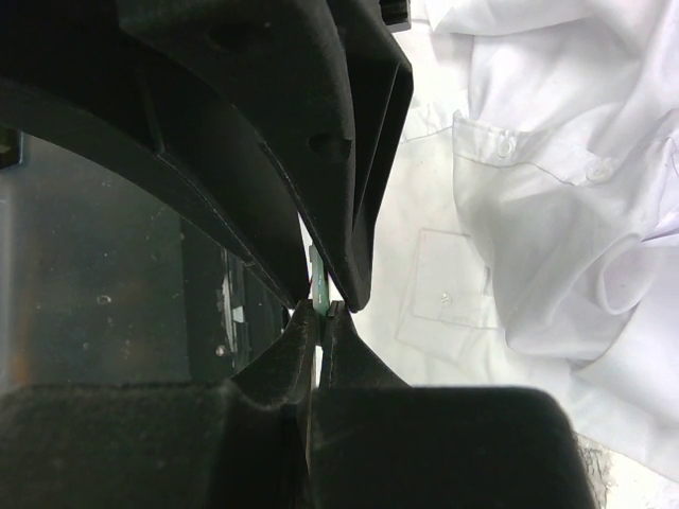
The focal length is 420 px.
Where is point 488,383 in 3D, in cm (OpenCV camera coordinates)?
(11.2, 9.7, 31.7)

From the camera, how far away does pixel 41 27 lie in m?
0.064

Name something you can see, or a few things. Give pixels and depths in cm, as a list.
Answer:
- garment (552, 212): 21.6 cm

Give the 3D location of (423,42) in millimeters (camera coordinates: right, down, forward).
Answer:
(72, -190, 368)

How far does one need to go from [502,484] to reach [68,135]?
0.088 m

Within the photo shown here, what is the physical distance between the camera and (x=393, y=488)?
0.096ft

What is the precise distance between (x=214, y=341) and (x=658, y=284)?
1.251ft

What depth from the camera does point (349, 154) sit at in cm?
8.2

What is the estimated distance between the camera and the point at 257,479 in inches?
2.01

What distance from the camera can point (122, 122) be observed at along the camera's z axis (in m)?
0.076

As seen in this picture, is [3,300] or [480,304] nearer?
[480,304]

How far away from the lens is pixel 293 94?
6.3 cm

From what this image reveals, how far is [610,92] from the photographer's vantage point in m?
0.278

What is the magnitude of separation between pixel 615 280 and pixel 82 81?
24.5 centimetres

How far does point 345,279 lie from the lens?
0.126 metres

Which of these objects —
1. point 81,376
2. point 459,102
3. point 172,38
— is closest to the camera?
point 172,38

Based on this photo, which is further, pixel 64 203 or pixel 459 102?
pixel 64 203

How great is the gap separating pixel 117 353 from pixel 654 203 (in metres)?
0.536
